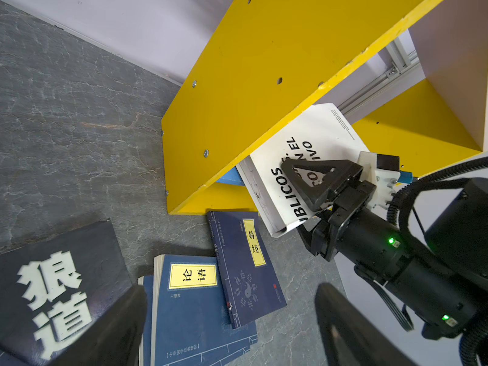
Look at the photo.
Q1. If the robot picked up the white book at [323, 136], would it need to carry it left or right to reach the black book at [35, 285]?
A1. Left.

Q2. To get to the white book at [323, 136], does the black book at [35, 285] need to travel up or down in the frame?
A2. Up.

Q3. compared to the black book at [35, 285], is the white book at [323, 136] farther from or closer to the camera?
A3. Farther.

